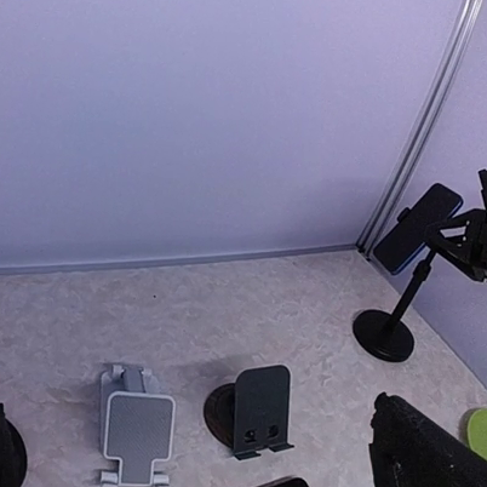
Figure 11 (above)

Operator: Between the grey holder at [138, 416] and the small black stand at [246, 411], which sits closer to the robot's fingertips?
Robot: grey holder
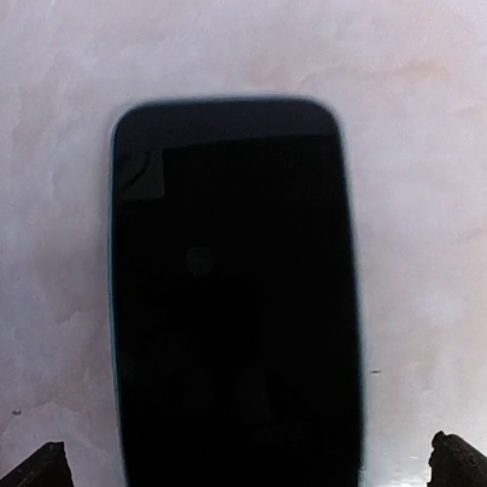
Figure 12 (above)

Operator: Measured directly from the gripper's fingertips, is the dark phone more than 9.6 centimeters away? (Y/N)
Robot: N
